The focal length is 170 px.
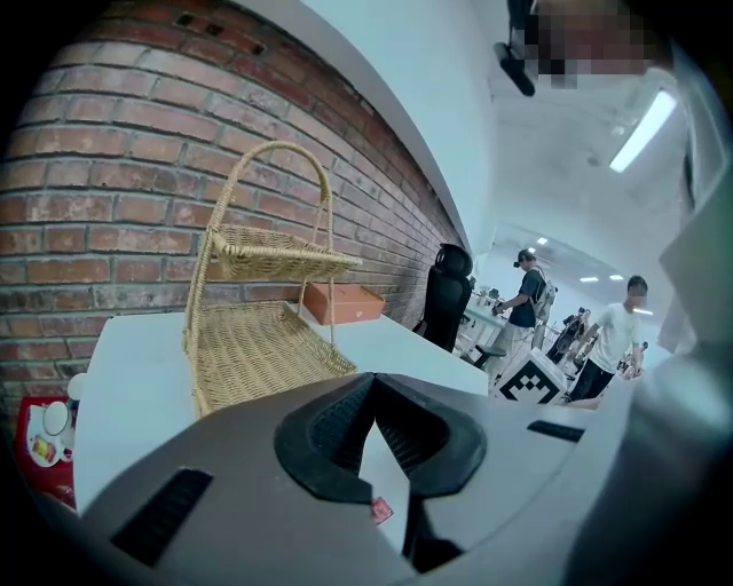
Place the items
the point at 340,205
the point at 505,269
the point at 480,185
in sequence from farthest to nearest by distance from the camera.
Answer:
the point at 505,269 → the point at 480,185 → the point at 340,205

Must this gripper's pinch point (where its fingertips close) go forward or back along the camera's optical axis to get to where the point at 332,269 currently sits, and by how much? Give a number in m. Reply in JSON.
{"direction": "forward", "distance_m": 0.088}

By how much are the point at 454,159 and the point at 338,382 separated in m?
1.062

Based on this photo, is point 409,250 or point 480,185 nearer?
point 409,250

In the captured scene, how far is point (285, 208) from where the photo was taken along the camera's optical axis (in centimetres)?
39.8

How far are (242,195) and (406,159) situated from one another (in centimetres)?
68.0

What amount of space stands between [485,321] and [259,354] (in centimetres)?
172.6

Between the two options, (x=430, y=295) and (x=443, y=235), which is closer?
(x=430, y=295)

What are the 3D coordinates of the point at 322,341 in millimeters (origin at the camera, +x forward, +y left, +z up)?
(318, 90, -98)

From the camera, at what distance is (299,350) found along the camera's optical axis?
31.1 cm

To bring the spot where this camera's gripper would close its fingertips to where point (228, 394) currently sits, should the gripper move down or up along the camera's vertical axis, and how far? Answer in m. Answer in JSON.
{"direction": "down", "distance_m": 0.084}

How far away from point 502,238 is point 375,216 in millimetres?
4492

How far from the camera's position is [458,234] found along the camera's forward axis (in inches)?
63.94

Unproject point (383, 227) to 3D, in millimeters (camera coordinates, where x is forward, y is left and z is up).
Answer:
(738, -61, 282)

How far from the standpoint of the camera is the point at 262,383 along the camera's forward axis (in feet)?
0.697

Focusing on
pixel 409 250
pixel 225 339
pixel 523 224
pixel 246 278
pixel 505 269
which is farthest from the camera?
pixel 505 269

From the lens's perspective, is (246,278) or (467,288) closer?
(246,278)

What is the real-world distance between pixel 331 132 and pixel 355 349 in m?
0.601

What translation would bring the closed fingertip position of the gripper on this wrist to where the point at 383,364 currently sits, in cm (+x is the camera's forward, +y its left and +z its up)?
(27.6, -2.4, -12.0)

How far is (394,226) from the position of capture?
2.611ft

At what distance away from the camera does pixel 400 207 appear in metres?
0.774

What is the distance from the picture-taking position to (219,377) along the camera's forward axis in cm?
18.4

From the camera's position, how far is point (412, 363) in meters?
0.424

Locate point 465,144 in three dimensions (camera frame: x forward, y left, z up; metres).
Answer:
(0.758, -0.568, 0.864)

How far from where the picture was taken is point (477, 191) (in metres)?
1.256

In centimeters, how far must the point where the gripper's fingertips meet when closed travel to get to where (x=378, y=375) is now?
0.8

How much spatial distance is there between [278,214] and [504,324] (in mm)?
1845
